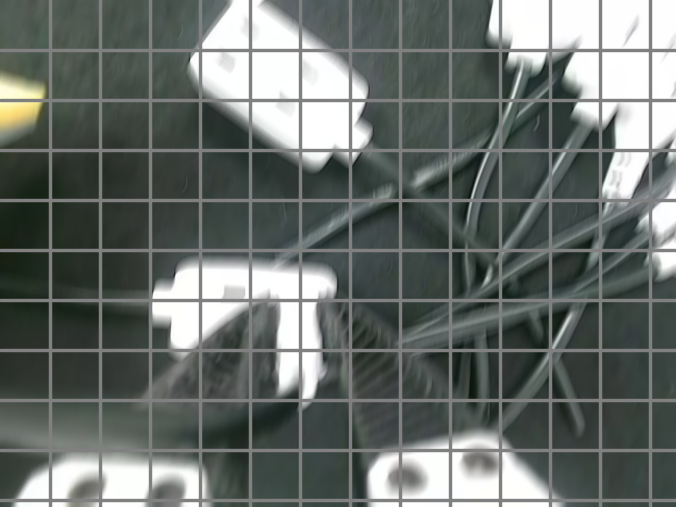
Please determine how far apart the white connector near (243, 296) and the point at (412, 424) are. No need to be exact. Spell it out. seven centimetres
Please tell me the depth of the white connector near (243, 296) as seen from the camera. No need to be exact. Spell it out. fifteen centimetres
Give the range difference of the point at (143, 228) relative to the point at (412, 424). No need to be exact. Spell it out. eight centimetres
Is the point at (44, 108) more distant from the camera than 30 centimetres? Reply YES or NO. NO
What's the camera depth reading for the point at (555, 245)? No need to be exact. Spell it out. seventeen centimetres
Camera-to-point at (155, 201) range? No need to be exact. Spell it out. sixteen centimetres
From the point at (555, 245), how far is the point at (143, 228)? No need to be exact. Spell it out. fourteen centimetres
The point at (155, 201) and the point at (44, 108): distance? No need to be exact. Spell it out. five centimetres
